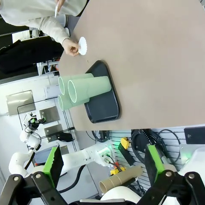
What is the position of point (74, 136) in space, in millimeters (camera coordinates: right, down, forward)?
(-822, 997, 4419)

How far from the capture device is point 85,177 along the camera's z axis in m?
4.341

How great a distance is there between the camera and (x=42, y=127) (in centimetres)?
410.0

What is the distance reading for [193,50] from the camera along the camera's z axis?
29.2cm

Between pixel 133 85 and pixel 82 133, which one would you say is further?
pixel 82 133

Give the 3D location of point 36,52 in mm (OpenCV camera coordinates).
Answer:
(-1055, -819, 2238)

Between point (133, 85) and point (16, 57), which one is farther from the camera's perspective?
point (16, 57)

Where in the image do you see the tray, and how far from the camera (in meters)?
(103, 103), 0.712 meters

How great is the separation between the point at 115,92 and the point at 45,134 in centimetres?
397.5

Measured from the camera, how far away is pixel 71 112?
4.041 ft

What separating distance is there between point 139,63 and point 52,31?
630mm

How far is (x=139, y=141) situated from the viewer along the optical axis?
75.9cm

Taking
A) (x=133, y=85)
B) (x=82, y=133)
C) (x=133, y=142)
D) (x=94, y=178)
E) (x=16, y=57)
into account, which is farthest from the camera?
(x=94, y=178)

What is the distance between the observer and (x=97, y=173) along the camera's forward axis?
3.940 metres

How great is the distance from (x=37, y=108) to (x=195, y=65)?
4.366 m

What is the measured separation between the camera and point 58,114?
438.3 cm

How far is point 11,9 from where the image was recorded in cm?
64.3

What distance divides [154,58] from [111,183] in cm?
63.0
